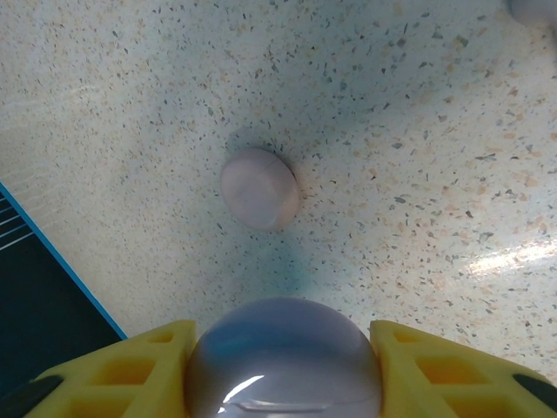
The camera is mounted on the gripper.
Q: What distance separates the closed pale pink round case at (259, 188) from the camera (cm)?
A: 18.1
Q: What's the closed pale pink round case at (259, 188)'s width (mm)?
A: 46
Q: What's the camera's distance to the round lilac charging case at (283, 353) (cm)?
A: 7.5
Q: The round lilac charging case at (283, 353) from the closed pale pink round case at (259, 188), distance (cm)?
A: 11.5
